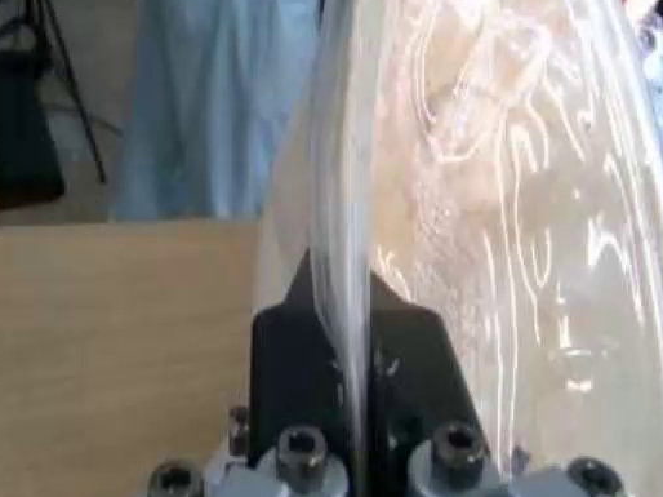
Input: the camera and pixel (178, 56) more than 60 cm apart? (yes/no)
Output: yes
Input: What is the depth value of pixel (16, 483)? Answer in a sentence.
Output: Pixel (16, 483) lies at roughly 43.1 cm from the camera.
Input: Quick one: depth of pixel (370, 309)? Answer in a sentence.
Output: The camera sees pixel (370, 309) at a depth of 12.2 cm.
